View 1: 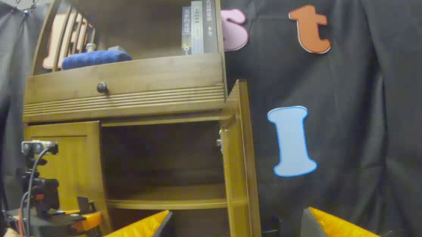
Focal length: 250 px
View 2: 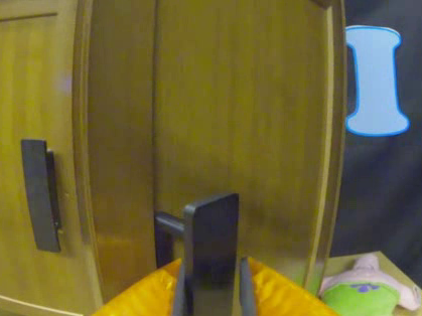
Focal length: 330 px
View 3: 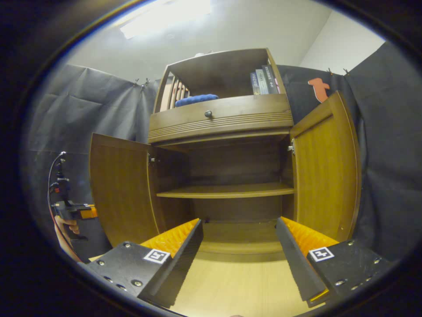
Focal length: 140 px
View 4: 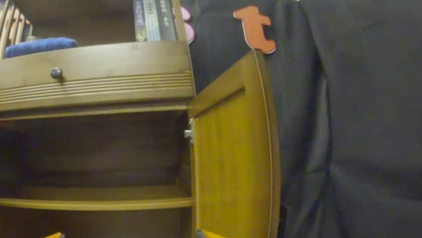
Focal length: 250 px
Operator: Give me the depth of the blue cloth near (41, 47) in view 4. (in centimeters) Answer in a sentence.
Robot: The blue cloth near (41, 47) in view 4 has a depth from the camera of 45.2 cm.
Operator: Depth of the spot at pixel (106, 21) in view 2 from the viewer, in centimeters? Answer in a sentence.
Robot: Along the camera's viewing axis, the spot at pixel (106, 21) in view 2 is 14.7 cm out.
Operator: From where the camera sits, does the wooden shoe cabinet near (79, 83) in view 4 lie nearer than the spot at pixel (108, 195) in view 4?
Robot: Yes
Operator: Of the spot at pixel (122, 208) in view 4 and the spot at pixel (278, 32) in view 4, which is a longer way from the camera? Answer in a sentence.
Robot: Depth comparison of the spot at pixel (122, 208) in view 4 and the spot at pixel (278, 32) in view 4: the farther is the spot at pixel (278, 32) in view 4.
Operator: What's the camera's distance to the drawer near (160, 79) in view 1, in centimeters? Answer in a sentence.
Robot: The drawer near (160, 79) in view 1 has a depth from the camera of 53.6 cm.
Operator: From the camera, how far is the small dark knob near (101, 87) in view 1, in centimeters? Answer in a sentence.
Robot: The range from the camera to the small dark knob near (101, 87) in view 1 is 51.7 cm.
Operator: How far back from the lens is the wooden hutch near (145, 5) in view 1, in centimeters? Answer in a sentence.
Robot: The wooden hutch near (145, 5) in view 1 is at a depth of 87.5 cm.
